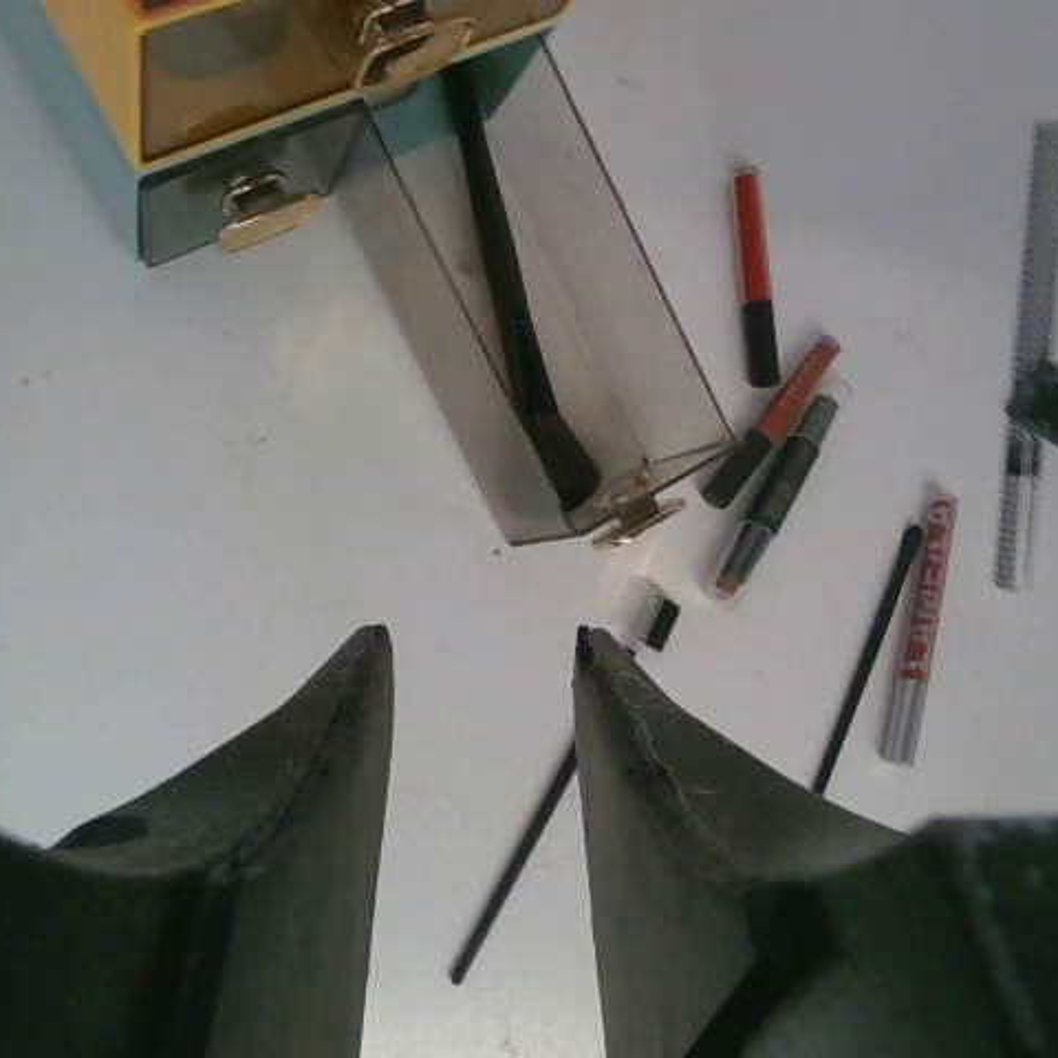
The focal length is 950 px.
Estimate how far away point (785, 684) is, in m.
0.427
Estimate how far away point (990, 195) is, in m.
0.506
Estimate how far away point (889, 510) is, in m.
0.459
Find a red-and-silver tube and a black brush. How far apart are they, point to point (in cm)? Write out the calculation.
Red-and-silver tube: pixel (937, 527), depth ≈ 45.5 cm
Black brush: pixel (574, 474), depth ≈ 38.7 cm
Offset across the image ≈ 18.3 cm
Depth offset = 45.5 - 38.7 = 6.8 cm
Straight-line distance = sqrt(offset across the image^2 + depth offset^2) = sqrt(18.3^2 + 6.8^2) = 19.5 cm
